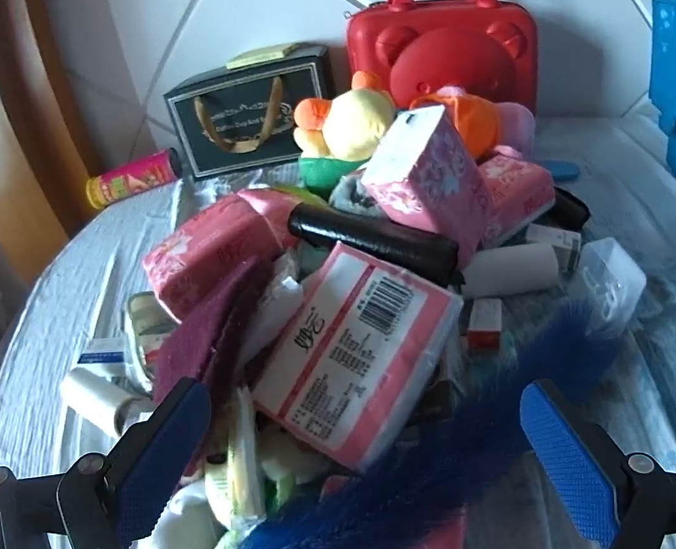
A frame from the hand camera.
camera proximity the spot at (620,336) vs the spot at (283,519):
the spot at (283,519)
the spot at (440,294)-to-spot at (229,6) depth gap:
0.349m
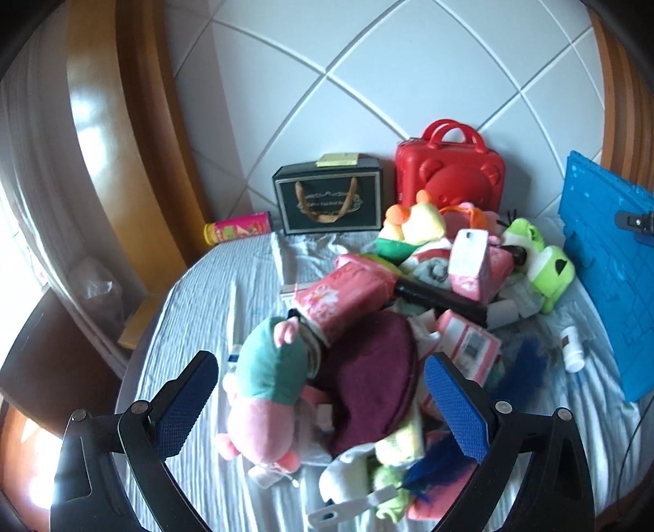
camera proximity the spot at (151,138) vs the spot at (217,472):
the spot at (217,472)
